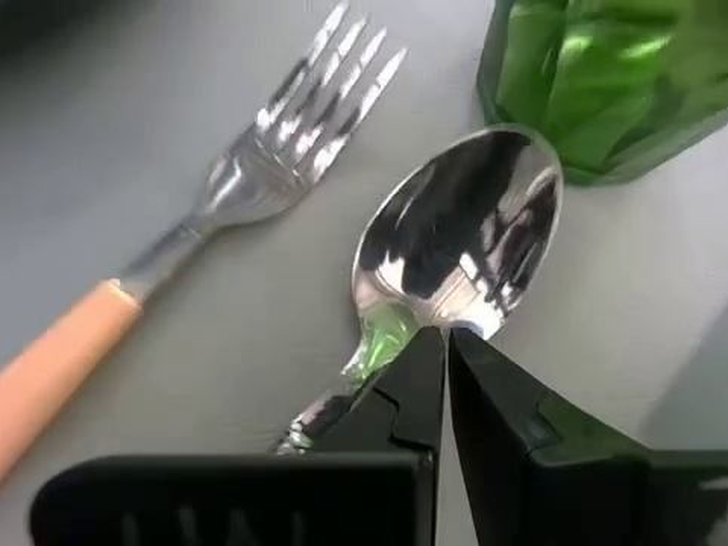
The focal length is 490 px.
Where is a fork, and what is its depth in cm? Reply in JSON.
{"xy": [275, 164], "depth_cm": 13.2}
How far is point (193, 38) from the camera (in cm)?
14.4
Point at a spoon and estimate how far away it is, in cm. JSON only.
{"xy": [457, 237], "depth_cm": 12.6}
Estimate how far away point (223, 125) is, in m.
0.138
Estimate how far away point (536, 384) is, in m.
0.077
